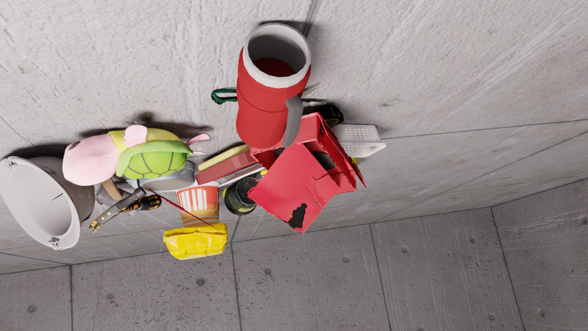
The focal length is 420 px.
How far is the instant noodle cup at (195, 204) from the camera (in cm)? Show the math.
Edges: (198, 185), (198, 225)
True size parallel to the image plane ~ 11.2 cm
Apparent size = 225 - 185 = 40 px
Distance from the camera = focal length * true size / apparent size = 420 * 11.2 / 40 = 117.6 cm
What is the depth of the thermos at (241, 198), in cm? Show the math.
Edges: (243, 178), (243, 215)
True size parallel to the image plane ~ 10.0 cm
Apparent size = 215 - 178 = 37 px
Distance from the camera = focal length * true size / apparent size = 420 * 10.0 / 37 = 113.5 cm
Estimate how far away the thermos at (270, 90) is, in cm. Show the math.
Edges: (277, 23), (268, 148)
True size parallel to the image plane ~ 16.5 cm
Apparent size = sqrt((277 - 268)**2 + (148 - 23)**2) = 125 px
Distance from the camera = focal length * true size / apparent size = 420 * 16.5 / 125 = 55.4 cm
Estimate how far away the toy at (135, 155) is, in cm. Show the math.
Edges: (64, 156), (209, 138)
True size parallel to the image plane ~ 24.9 cm
Apparent size = sqrt((209 - 64)**2 + (156 - 138)**2) = 146 px
Distance from the camera = focal length * true size / apparent size = 420 * 24.9 / 146 = 71.6 cm
